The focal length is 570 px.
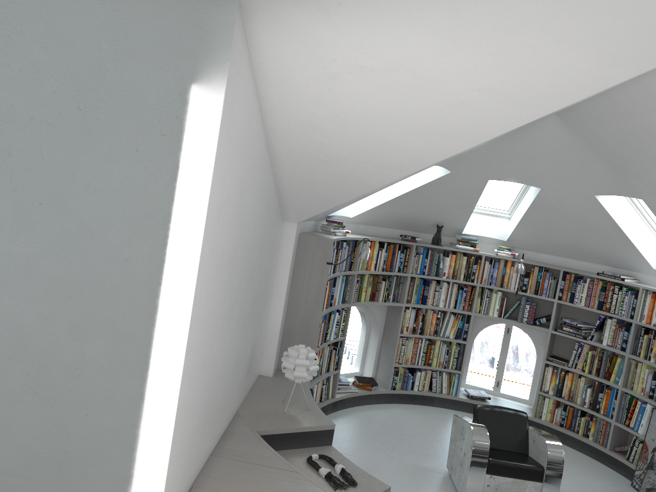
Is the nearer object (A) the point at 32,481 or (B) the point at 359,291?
(A) the point at 32,481

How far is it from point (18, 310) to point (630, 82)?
3.89 metres

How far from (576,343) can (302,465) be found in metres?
4.12

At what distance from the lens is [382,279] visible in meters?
6.99

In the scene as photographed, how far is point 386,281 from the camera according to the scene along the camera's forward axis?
22.7 ft

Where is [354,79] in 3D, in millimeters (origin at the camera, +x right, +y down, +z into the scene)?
(140, -790, 2994)

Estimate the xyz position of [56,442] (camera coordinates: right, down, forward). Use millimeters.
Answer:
(-1322, 1043, 2768)

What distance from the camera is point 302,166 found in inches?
161

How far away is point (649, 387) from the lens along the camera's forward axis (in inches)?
238

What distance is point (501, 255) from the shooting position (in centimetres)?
716

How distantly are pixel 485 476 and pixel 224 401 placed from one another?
252 centimetres

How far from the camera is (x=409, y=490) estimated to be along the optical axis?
507 cm

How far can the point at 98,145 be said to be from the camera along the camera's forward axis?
267cm

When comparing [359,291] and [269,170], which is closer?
[269,170]

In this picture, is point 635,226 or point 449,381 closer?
point 635,226

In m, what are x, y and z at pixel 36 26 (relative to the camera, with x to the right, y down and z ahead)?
(-1.37, -0.95, 2.66)

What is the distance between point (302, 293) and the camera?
5564mm

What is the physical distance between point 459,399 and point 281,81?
18.0 ft

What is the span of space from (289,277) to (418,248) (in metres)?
2.40

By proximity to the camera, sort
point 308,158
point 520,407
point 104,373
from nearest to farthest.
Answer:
point 104,373, point 308,158, point 520,407

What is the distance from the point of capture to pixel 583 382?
21.9 ft

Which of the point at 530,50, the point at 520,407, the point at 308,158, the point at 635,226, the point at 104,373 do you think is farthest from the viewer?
the point at 520,407

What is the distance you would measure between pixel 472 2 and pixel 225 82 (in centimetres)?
113
